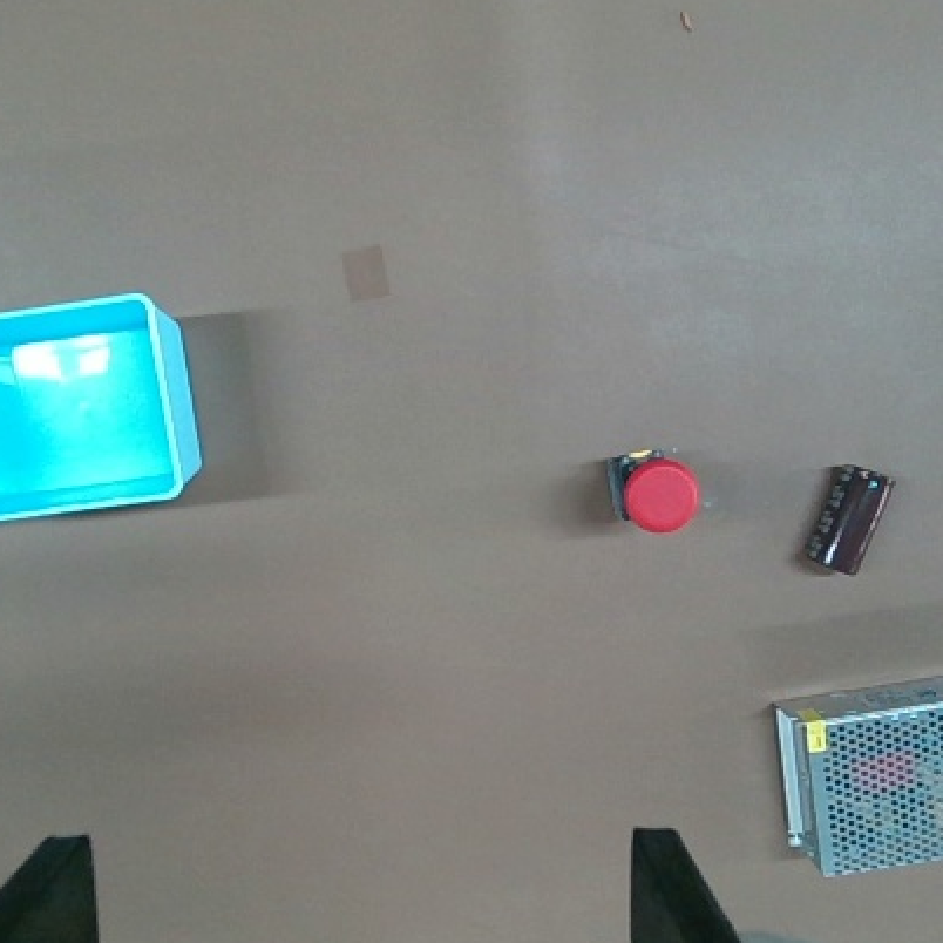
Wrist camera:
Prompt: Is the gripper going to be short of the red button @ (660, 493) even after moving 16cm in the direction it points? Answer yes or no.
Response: Yes

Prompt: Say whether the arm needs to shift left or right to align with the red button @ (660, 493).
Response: Right

